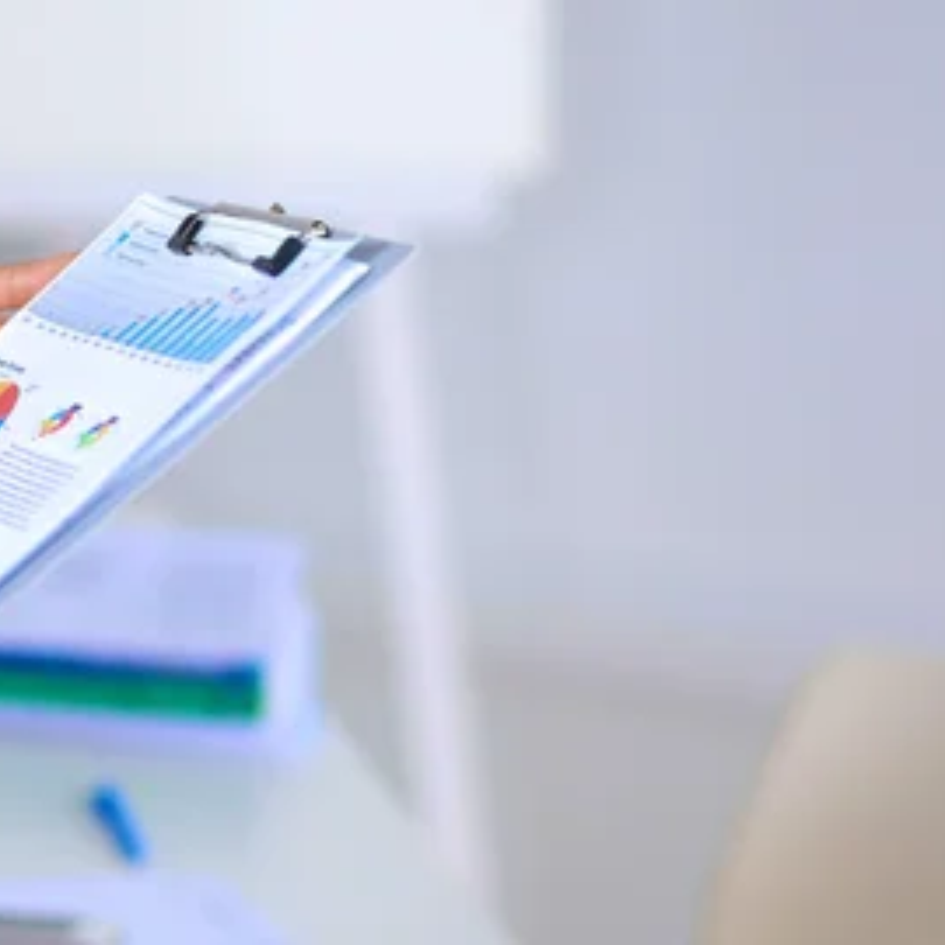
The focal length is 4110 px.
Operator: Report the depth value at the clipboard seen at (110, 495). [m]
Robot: roughly 1.31 meters
